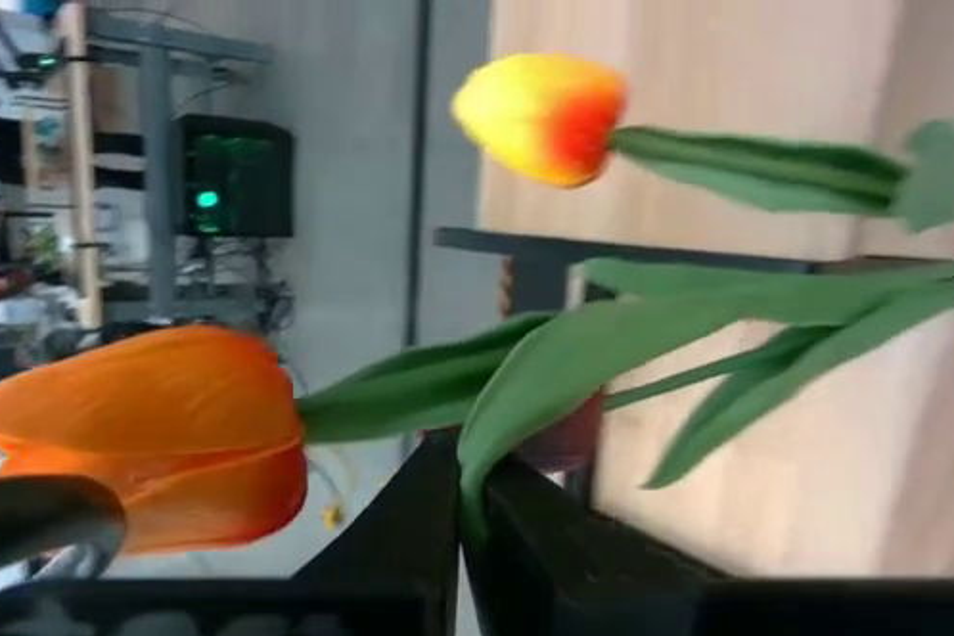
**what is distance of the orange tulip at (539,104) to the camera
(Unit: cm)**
Looks like 16.2 centimeters.

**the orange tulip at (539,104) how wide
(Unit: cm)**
Just about 4.3 centimeters.

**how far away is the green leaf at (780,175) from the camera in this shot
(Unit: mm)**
Roughly 159 millimeters.

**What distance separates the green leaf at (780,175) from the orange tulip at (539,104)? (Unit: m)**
Best guess: 0.065 meters.

